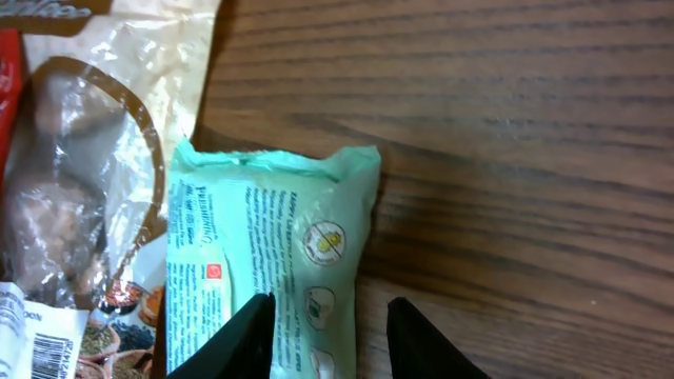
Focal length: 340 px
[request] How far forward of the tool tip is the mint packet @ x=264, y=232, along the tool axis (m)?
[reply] The mint packet @ x=264, y=232: 0.019 m.
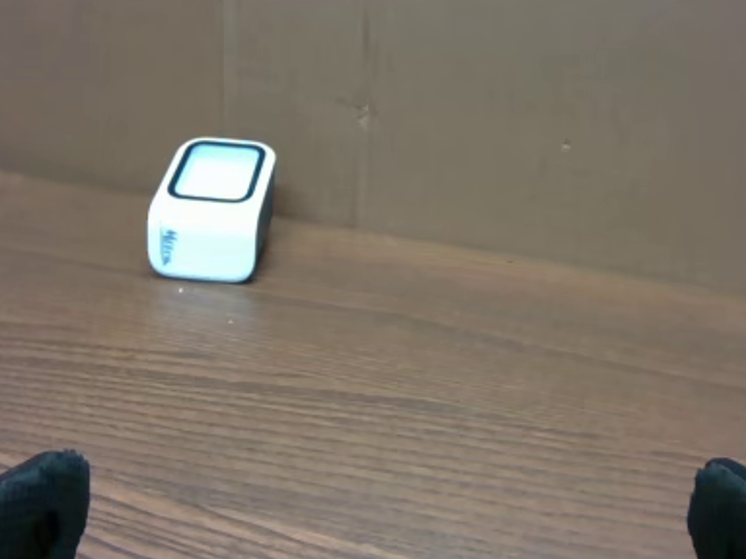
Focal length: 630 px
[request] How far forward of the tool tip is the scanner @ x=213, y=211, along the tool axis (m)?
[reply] The scanner @ x=213, y=211: 0.402 m.
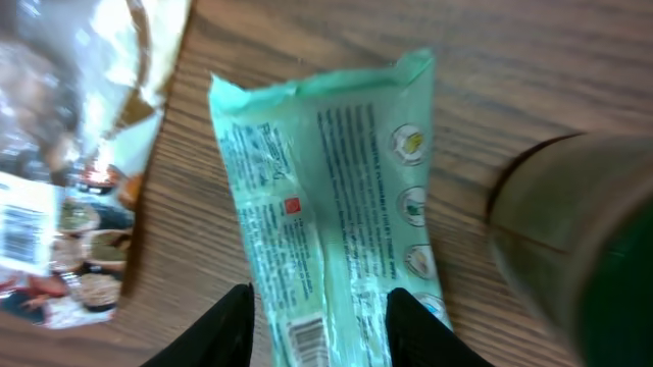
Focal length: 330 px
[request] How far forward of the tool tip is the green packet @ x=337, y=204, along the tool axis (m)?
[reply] The green packet @ x=337, y=204: 0.027 m.
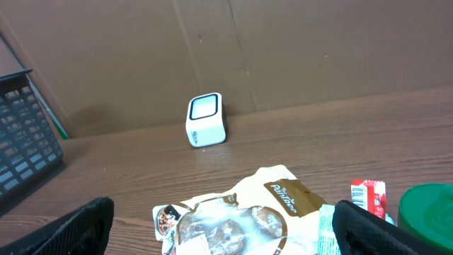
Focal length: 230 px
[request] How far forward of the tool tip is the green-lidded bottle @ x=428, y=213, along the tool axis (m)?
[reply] The green-lidded bottle @ x=428, y=213: 0.057 m.
